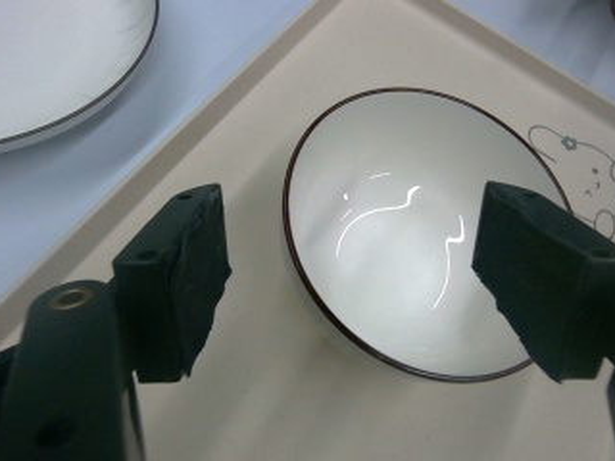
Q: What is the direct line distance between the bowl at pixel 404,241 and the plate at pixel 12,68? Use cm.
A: 21.8cm
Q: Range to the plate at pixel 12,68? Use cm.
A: 21.5cm
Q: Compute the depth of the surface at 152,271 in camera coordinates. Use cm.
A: 7.3cm
